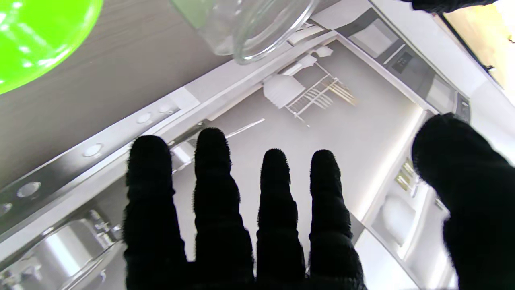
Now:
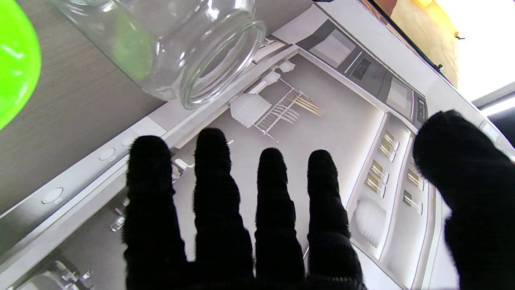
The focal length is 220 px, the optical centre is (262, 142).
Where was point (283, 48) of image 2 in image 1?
[322, 33]
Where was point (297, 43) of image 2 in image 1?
[336, 29]
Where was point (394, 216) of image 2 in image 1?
[424, 217]
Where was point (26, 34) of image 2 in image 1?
out of view
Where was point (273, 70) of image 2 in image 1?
[310, 53]
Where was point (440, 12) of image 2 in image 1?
[492, 13]
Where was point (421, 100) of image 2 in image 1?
[464, 102]
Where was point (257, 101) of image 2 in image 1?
[291, 83]
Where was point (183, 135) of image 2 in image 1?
[215, 108]
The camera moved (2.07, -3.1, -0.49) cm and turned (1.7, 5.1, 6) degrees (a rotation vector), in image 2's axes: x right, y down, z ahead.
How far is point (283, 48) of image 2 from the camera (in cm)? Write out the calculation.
Match in image 1: (322, 33)
Lens distortion: small
Corrected for the turn = (322, 33) rotated by (-1.7, -5.1, -6) degrees = (290, 38)
Disparity in y = 38 - 48 = -10 px
Pixels from centre = 38 - 142 = -104 px
Depth = (focal length * move down - pixels from centre * move ahead) / disparity = (220 * (-3.1) - (-104) * (-0.49)) / (-10) = (-682 - 50.96) / (-10) = -732.96 / (-10) = 73.3 cm
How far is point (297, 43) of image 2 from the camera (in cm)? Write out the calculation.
Match in image 1: (336, 29)
Lens distortion: small
Corrected for the turn = (336, 29) rotated by (-1.7, -5.1, -6) degrees = (303, 34)
Disparity in y = 34 - 43 = -9 px, too small to triangulate
Depth ≈ 78.3 cm
